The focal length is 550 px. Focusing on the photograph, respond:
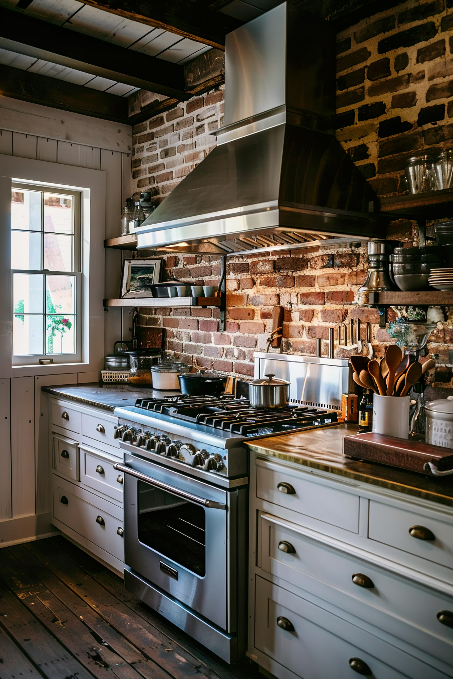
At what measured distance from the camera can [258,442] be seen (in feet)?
6.97

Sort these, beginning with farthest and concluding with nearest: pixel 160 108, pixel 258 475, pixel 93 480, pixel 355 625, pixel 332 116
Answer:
pixel 160 108 > pixel 93 480 > pixel 332 116 > pixel 258 475 > pixel 355 625

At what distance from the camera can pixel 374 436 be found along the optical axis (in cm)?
189

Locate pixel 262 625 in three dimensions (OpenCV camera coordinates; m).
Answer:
(0.14, 1.10, 2.10)

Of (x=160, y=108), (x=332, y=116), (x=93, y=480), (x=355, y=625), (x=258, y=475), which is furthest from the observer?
(x=160, y=108)

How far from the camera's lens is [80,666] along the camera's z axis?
2.27m

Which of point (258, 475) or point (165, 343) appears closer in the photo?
point (258, 475)

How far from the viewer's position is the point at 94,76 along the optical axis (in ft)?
12.1

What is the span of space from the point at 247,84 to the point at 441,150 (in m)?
1.05

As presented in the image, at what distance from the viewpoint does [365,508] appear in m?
1.71

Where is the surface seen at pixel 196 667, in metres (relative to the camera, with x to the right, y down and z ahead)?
(-0.13, 1.36, 2.26)

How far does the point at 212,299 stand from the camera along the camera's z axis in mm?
3340

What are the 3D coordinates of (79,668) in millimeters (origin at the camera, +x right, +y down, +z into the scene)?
(-607, 1359, 2254)

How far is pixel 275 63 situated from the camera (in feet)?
8.22

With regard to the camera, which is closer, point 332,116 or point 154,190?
point 332,116

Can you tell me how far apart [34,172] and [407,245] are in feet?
8.52

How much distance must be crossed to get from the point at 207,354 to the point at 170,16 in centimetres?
191

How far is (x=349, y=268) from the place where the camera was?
2.65 m

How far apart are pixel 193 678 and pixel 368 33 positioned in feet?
9.56

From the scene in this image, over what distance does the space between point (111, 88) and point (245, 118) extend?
172cm

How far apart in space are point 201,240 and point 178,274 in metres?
1.19

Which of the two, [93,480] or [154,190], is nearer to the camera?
[93,480]

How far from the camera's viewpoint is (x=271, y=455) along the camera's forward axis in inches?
79.7
